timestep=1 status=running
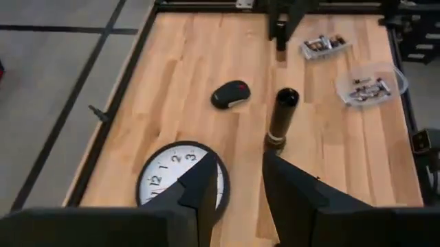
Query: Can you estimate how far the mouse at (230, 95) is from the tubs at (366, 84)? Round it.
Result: around 36 centimetres
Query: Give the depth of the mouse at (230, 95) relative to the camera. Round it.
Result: around 58 centimetres
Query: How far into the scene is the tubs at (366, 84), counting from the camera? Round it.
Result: around 58 centimetres
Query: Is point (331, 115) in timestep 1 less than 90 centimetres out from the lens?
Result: yep
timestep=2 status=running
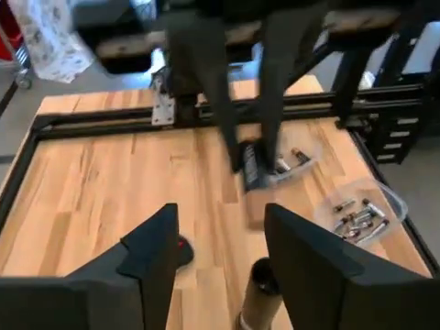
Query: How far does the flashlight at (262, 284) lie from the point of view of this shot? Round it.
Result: around 28 centimetres
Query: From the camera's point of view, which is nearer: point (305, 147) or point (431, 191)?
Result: point (305, 147)
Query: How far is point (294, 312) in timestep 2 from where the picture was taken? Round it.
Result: around 8 centimetres
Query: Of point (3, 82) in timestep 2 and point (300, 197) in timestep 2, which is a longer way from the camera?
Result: point (3, 82) in timestep 2
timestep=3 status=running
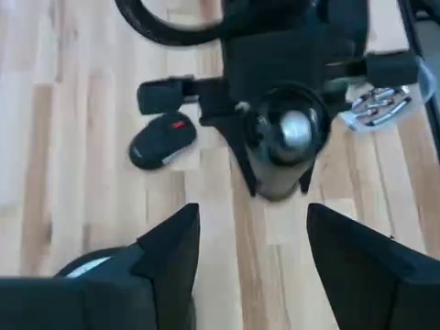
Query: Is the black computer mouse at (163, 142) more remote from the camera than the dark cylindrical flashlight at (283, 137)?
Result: yep
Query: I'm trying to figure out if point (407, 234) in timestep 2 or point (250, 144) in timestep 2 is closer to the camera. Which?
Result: point (250, 144) in timestep 2
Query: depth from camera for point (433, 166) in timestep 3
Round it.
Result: around 46 centimetres
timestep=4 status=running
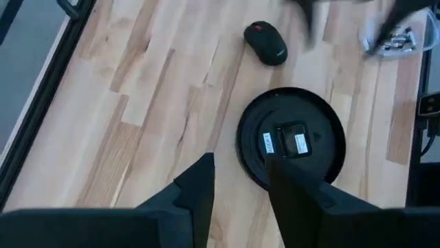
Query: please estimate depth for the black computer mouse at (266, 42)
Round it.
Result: around 45 centimetres
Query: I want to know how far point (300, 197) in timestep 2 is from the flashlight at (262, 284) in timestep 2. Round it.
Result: around 35 centimetres
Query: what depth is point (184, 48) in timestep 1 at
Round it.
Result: around 72 centimetres
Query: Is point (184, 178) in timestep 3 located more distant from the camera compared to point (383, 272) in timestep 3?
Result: yep
